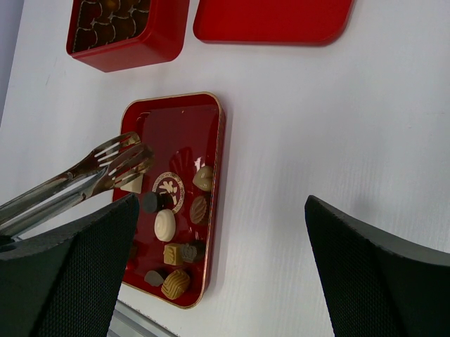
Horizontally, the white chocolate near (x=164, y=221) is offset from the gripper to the left.
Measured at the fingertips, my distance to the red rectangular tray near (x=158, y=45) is 27 cm.
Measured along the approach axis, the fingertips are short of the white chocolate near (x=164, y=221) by 8 cm.
